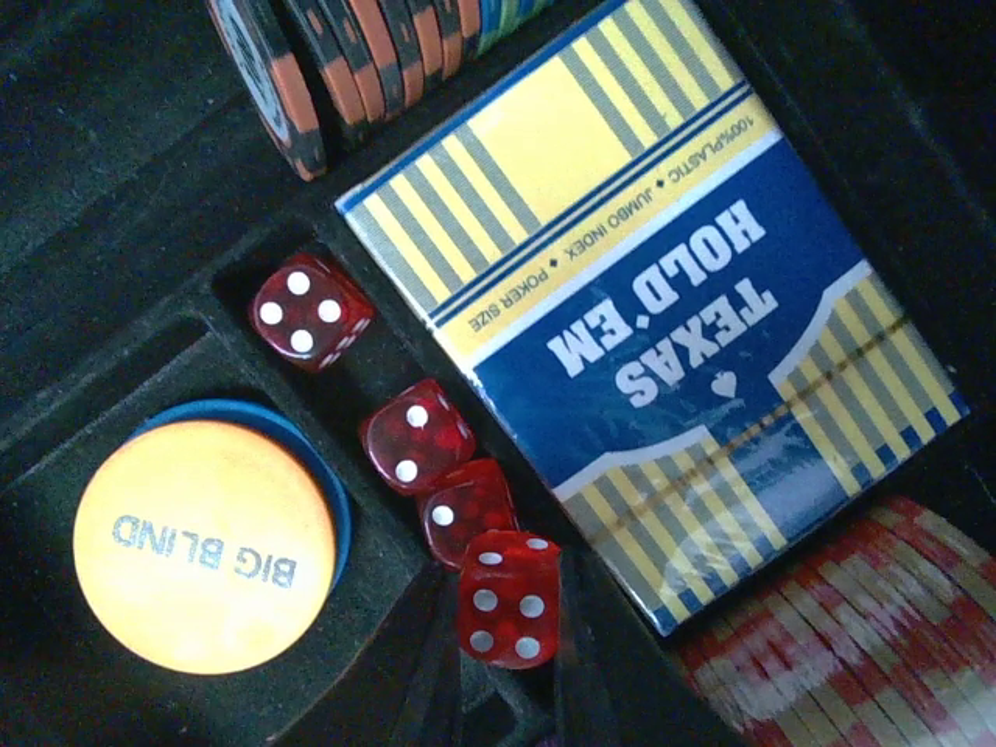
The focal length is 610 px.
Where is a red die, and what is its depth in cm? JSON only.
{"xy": [509, 579], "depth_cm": 9.0}
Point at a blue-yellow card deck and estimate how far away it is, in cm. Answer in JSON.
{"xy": [613, 240], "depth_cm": 9.7}
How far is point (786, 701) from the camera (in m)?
0.092
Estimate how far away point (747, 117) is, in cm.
9.7
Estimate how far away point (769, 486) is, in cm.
10.1
